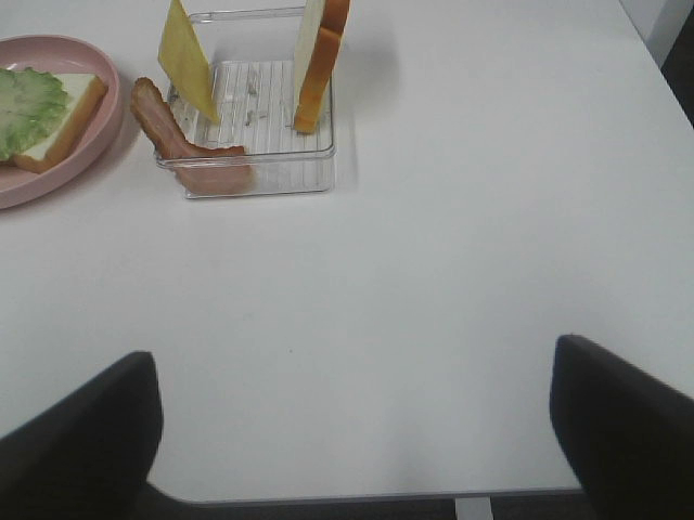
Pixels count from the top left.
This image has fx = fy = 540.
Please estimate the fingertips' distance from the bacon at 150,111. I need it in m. 0.326
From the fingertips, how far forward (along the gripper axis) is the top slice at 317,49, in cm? 32.8
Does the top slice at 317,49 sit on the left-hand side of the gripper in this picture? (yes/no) yes
